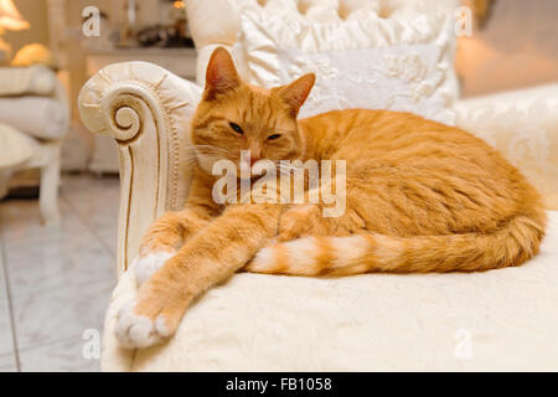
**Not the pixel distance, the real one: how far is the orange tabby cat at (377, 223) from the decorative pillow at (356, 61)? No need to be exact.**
About 0.37 m

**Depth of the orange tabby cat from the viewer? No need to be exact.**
About 0.65 m

